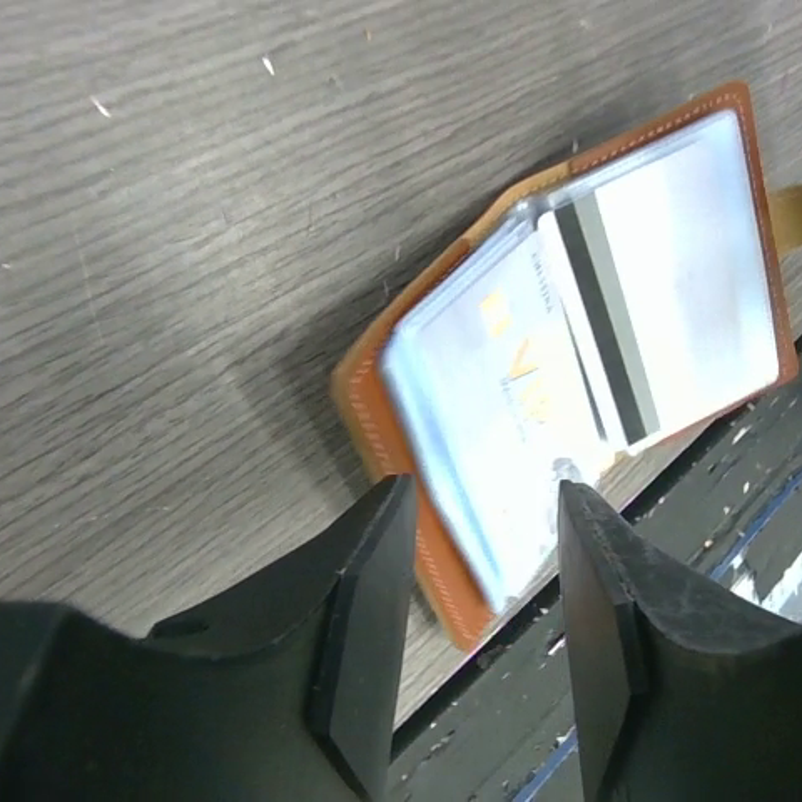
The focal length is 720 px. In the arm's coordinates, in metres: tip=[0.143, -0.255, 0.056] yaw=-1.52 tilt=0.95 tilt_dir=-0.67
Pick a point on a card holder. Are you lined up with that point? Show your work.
Card holder: at (370, 416)
Where the gripper would land if lowered vertically: (392, 460)
Error right in the picture ~ -0.006 m
Error up in the picture ~ 0.012 m
Picture right, in the arm's axes = (cos(yaw), sin(yaw)) = (cos(-1.52), sin(-1.52)) = (0.051, -0.999)
Picture up, in the arm's axes = (-sin(yaw), cos(yaw)) = (0.999, 0.051)
Move = error right * picture right + error up * picture up = -0.006 * (0.051, -0.999) + 0.012 * (0.999, 0.051) = (0.012, 0.007) m
New position = tip + move = (0.143, -0.255) + (0.012, 0.007) = (0.155, -0.248) m
Length of the move = sqrt(0.012**2 + 0.007**2) = 0.014 m
Lined up (within 0.02 m)? 0.014 < 0.02, so yes
